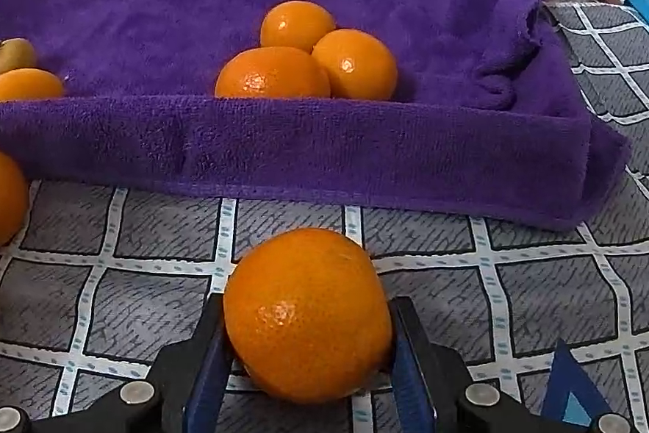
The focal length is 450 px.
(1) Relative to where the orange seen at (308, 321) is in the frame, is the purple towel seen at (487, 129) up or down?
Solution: up
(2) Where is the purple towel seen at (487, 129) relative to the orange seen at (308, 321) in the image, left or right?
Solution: right
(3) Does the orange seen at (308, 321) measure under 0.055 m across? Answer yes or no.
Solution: yes
